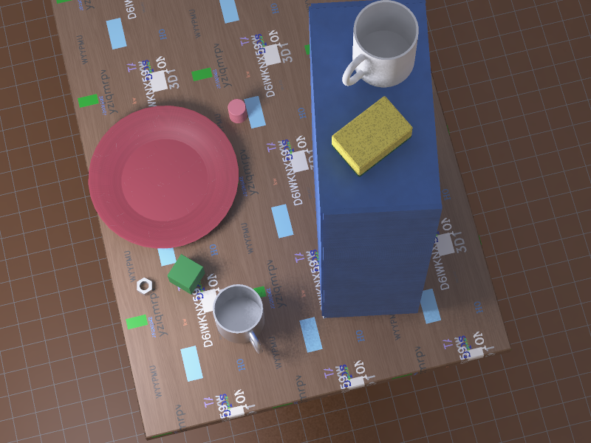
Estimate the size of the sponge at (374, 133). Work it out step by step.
Real span ≈ 10.0 cm
Edges: (342, 158), (400, 114)
Span in pixels = √((400 − 342)² + (158 − 114)²) = 73 px
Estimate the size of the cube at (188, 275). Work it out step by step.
Real span ≈ 5.2 cm
Edges: (173, 266), (198, 282)
Span in pixels = √((198 − 173)² + (282 − 266)²) = 30 px
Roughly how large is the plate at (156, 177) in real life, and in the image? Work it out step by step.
Real span ≈ 26.4 cm
Edges: (89, 177), (238, 177)
Span in pixels = 238 − 89 = 149 px
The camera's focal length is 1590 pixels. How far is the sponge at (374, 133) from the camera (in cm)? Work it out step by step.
Distance from the camera = focal length × real span ÷ span in pixels = 1590 × 10.0 ÷ 73 = 217.8 cm
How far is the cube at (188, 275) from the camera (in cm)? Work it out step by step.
Distance from the camera = focal length × real span ÷ span in pixels = 1590 × 5.2 ÷ 30 = 275.6 cm
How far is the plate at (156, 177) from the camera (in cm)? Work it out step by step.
Distance from the camera = focal length × real span ÷ span in pixels = 1590 × 26.4 ÷ 149 = 281.7 cm
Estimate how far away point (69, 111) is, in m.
3.513
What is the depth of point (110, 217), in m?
2.790
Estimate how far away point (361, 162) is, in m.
2.145
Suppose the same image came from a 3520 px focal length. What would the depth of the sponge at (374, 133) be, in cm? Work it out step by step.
Distance from the camera = focal length × real span ÷ span in pixels = 3520 × 10.0 ÷ 73 = 482.2 cm
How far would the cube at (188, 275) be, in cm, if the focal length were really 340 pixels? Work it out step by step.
Distance from the camera = focal length × real span ÷ span in pixels = 340 × 5.2 ÷ 30 = 58.9 cm
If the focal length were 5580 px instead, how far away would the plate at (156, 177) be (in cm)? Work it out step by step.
Distance from the camera = focal length × real span ÷ span in pixels = 5580 × 26.4 ÷ 149 = 988.7 cm
